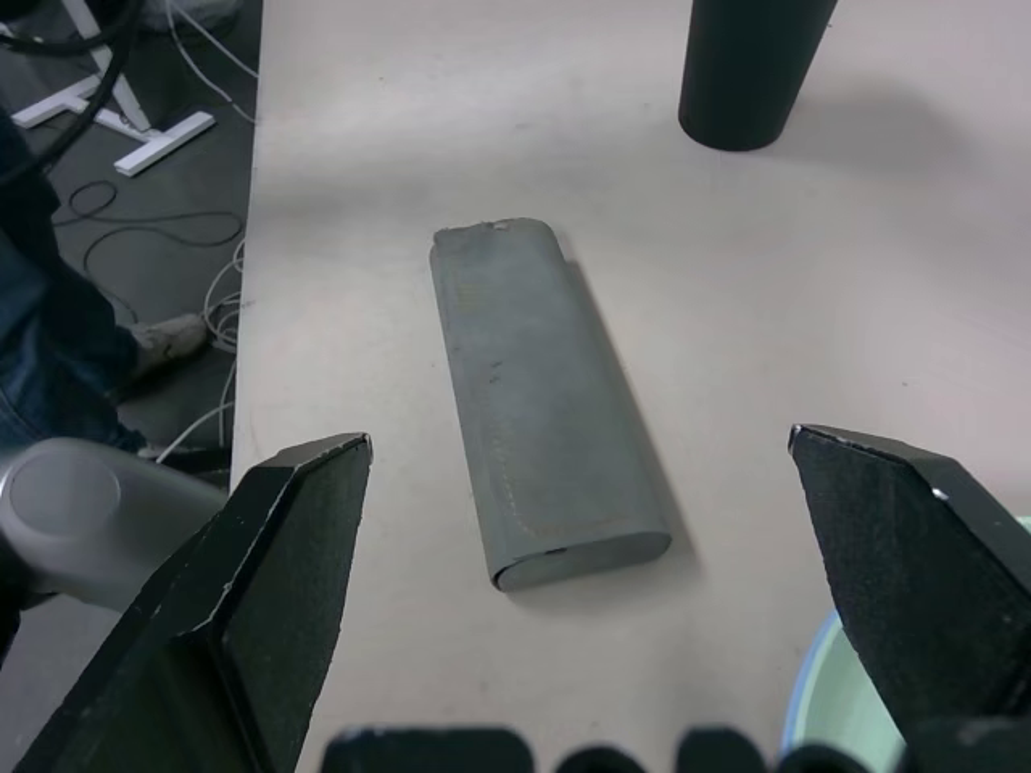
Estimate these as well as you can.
Prompt: How far are the case at x=542, y=411 and the cup at x=745, y=63 from each other?
Response: 21.2 cm

Prompt: Verify: width of the case at x=542, y=411 > 4 cm?
Response: yes

Prompt: What's the camera's distance to the case at x=542, y=411?
Response: 22.3 cm

Prompt: what depth is the cup at x=745, y=63 at
Response: 30.6 cm

